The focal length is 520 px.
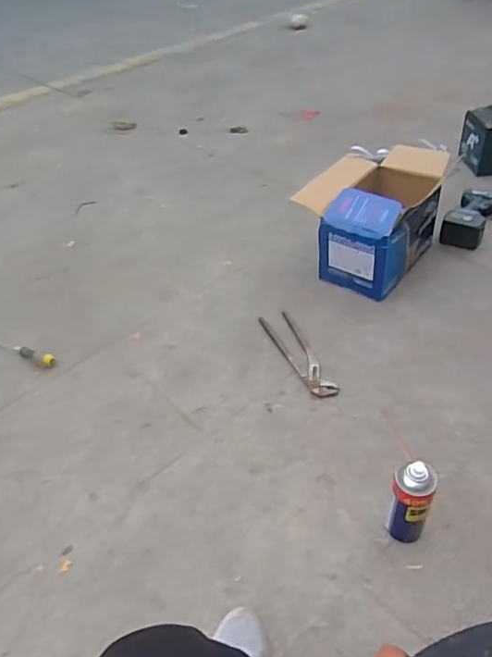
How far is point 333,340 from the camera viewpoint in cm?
127.0

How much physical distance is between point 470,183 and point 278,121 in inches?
37.02

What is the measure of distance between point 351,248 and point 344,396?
0.39 meters

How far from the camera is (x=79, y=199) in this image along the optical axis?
6.536 ft

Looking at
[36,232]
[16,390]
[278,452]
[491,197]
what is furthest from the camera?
[36,232]

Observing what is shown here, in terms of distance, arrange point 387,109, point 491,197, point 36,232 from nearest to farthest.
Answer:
point 491,197, point 36,232, point 387,109

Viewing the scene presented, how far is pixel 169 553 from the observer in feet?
3.04

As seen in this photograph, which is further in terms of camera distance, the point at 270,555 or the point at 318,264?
the point at 318,264

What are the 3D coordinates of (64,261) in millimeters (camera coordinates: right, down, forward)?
(-589, -217, 1685)

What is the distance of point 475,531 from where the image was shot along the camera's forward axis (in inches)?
35.08

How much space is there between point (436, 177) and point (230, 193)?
77.3 centimetres

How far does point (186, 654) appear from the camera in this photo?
0.40 metres

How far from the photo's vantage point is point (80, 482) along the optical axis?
103.4cm

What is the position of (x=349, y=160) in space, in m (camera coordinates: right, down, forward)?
(0.299, -0.487, 1.516)

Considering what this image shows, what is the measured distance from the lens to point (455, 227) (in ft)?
5.01

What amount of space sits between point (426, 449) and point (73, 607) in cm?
70.0

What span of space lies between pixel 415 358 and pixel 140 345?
2.196 ft

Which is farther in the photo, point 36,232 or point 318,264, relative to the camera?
point 36,232

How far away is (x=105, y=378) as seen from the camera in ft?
4.08

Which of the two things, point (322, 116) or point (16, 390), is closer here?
point (16, 390)

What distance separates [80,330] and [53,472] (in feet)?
1.53

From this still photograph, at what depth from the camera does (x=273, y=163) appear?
207.5cm

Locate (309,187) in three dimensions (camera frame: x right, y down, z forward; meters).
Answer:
(0.175, -0.391, 1.445)
